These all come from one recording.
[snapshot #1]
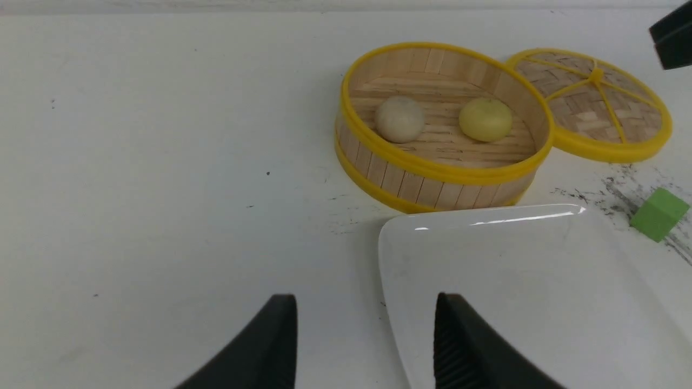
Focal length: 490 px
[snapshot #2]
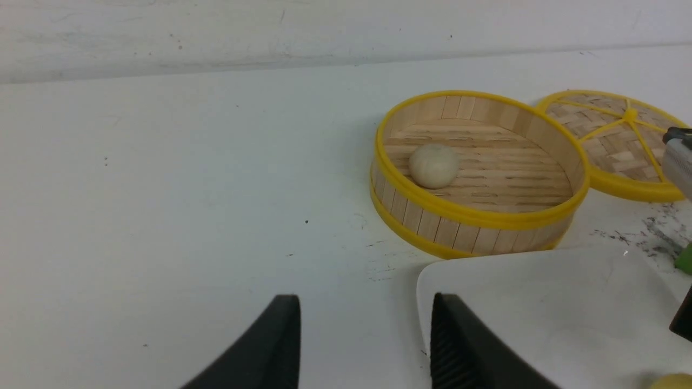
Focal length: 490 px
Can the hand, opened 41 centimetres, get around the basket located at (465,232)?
yes
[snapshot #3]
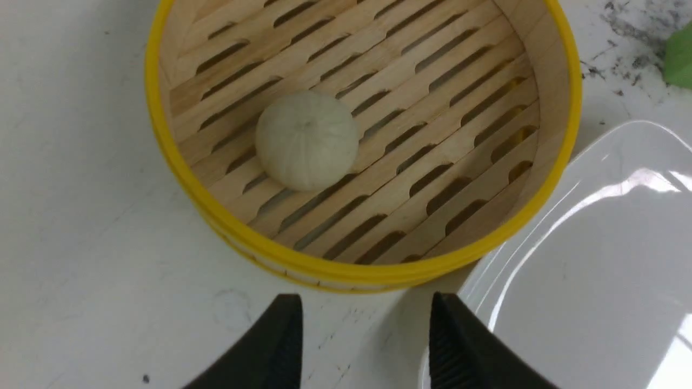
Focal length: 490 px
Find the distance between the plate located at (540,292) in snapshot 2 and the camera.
45.6 centimetres
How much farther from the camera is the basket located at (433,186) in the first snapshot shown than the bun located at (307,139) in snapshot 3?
21.4 centimetres
